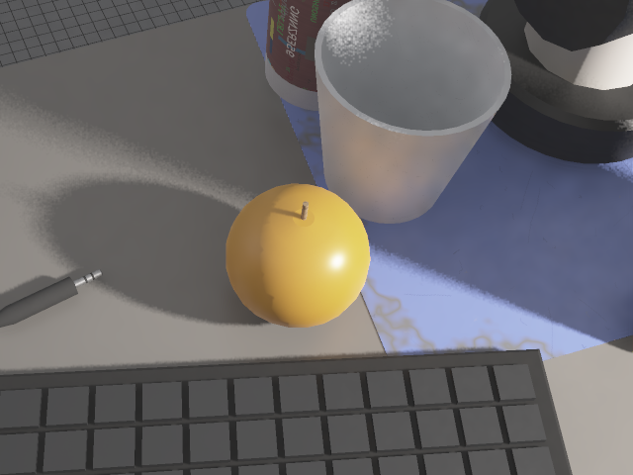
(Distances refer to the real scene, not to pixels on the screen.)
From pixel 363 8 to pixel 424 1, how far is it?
3.0 cm

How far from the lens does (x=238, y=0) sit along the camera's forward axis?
1567 mm

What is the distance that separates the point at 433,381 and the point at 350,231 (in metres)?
0.075

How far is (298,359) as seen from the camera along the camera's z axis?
1.318 ft

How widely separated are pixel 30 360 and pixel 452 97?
237 millimetres

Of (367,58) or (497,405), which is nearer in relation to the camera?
(497,405)

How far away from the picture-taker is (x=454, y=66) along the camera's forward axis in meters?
0.434

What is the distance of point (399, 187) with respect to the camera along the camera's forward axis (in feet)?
1.354

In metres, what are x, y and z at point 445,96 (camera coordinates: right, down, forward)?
(0.065, -0.071, 0.446)

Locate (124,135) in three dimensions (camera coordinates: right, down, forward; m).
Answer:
(-0.101, -0.054, 0.463)

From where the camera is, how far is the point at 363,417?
37.1 centimetres

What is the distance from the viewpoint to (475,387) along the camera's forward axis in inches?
15.09

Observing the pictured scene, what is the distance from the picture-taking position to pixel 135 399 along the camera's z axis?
36.8 centimetres

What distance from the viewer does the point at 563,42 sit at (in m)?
0.428

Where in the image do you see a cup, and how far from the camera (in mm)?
[406,88], 457 mm

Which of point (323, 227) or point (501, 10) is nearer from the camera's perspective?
point (323, 227)

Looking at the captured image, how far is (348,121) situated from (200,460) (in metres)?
0.154

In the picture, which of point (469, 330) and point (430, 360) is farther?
point (469, 330)
